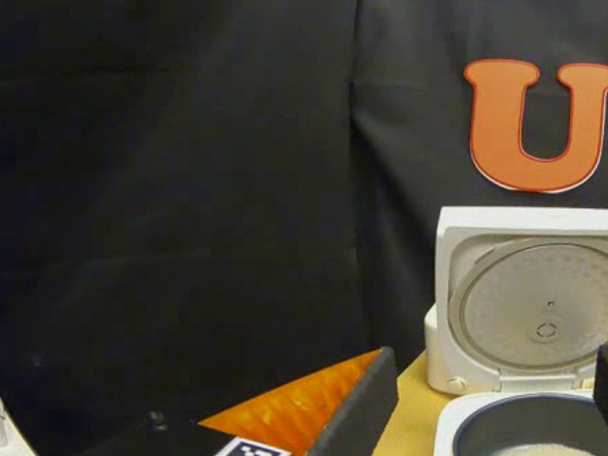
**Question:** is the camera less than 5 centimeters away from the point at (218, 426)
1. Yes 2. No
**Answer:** 2.

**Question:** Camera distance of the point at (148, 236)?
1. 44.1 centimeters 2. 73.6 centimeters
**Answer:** 2.

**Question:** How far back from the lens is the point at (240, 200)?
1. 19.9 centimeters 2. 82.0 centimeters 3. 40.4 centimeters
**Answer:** 2.

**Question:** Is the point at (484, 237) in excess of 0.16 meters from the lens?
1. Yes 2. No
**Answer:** 1.

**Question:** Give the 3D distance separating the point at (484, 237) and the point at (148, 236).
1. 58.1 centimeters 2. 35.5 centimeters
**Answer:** 1.

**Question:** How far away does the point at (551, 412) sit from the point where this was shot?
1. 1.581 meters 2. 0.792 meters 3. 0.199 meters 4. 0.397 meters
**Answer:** 4.

